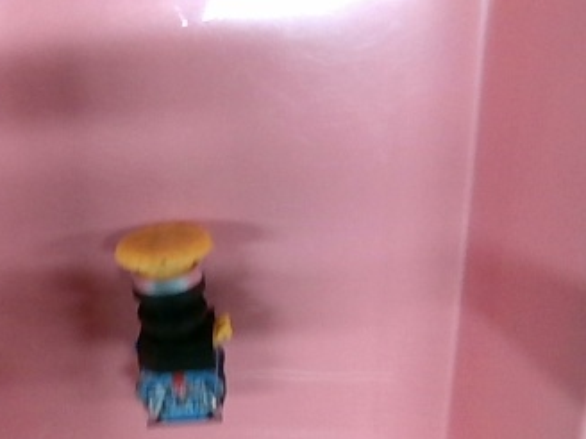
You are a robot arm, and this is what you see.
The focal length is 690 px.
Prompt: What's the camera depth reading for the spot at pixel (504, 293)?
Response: 0.260 m

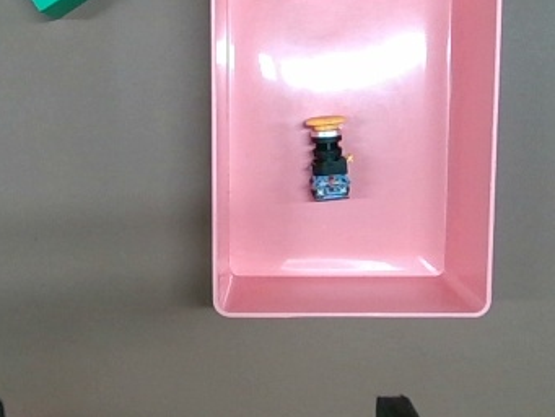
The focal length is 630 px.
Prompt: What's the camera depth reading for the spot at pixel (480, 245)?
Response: 0.572 m

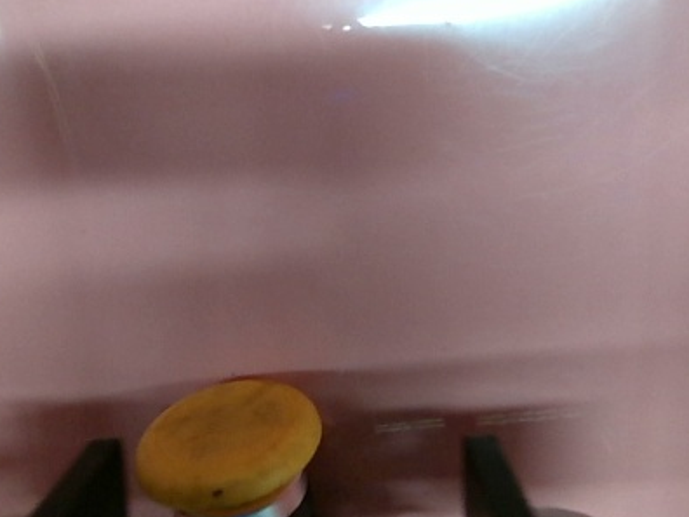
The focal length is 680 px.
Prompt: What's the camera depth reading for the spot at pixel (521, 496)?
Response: 0.132 m

